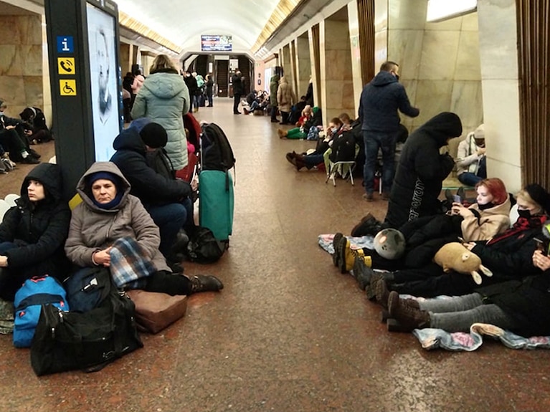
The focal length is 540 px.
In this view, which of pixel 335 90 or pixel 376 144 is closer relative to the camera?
pixel 376 144

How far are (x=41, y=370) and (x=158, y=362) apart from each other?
63 centimetres

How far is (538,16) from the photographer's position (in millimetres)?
4351

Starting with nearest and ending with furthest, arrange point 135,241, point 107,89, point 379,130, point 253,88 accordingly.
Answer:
point 135,241 → point 107,89 → point 379,130 → point 253,88

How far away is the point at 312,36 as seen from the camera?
49.6ft

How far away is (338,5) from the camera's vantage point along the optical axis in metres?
11.5

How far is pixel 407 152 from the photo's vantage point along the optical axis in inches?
191

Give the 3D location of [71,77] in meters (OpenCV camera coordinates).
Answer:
(-1.40, -0.89, 3.71)

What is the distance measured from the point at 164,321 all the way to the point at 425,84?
20.6ft

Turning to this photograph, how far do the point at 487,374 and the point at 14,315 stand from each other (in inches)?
113

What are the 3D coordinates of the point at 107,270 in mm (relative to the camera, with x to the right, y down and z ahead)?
(-1071, 414, 3462)

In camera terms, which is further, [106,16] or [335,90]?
[335,90]

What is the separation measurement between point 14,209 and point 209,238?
5.51 feet

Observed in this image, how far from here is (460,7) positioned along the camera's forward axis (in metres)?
6.57

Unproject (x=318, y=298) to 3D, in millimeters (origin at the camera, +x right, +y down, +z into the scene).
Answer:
(320, 689, 4055)

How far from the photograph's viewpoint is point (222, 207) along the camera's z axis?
16.3 feet

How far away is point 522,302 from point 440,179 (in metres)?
1.59

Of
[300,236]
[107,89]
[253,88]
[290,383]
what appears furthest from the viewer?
[253,88]

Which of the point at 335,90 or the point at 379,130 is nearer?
the point at 379,130

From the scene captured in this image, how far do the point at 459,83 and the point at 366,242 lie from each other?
171 inches

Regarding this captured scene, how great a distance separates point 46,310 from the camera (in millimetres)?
2946

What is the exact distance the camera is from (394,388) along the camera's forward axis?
2.91 meters

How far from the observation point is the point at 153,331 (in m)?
3.42
